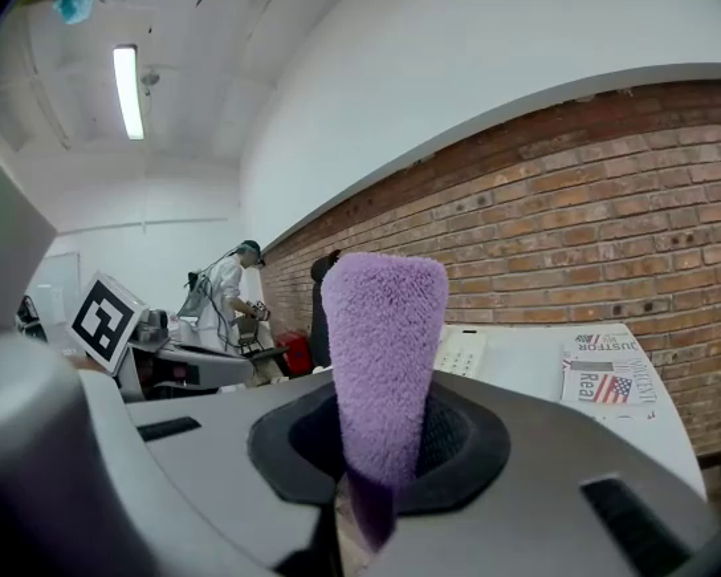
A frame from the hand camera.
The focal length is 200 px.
Say how far the spot at x=506, y=211 is from the spot at x=314, y=175. [mm] Just the number.

1036

Tell which is farther away: the spot at x=506, y=211 or the spot at x=314, y=175.

spot at x=314, y=175

Which is the closer of the two, the spot at x=544, y=312 or the spot at x=488, y=317?

spot at x=544, y=312

Estimate how far from the lens the spot at x=534, y=324 is. [mm] Just the number.

517

quick q: the spot at x=483, y=230 under 400 millimeters from the cam?

No.

Could you estimate how far the spot at x=286, y=146 is from the camera in mm? Just the number.

1341

